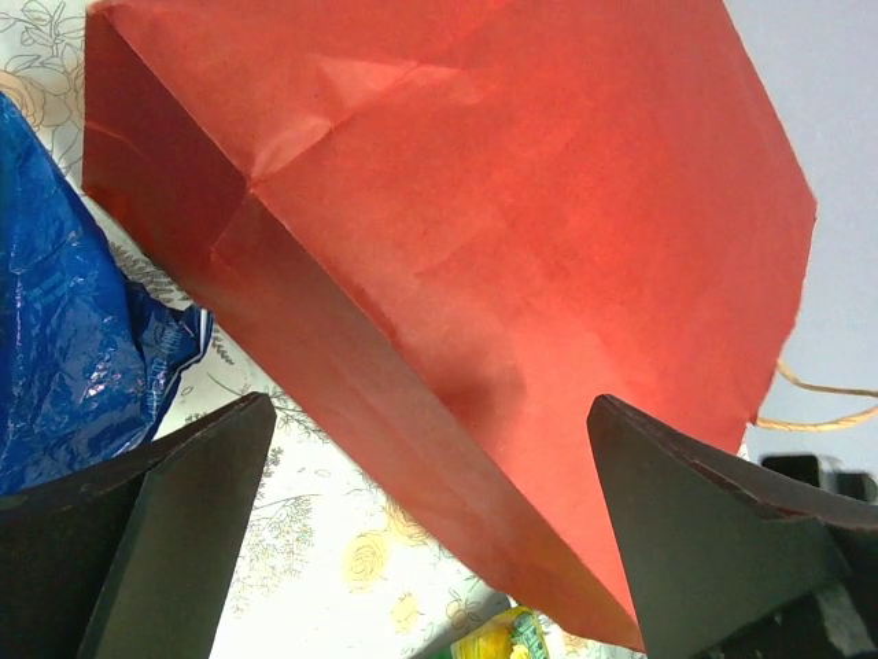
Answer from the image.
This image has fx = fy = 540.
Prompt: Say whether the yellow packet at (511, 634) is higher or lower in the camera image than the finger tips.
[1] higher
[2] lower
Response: [2]

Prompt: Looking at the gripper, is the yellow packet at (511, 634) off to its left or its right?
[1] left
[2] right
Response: [2]

